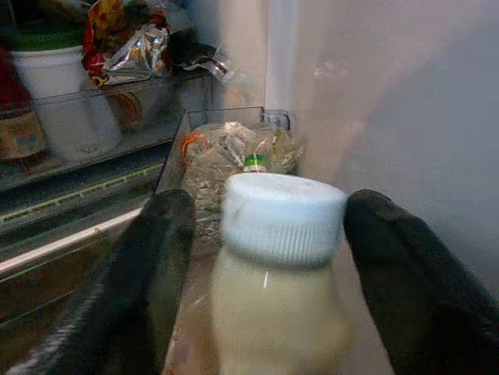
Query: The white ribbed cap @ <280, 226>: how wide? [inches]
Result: 1.3
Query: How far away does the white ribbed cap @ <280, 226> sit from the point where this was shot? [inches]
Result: 3.2
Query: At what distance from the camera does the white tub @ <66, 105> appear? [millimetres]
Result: 405
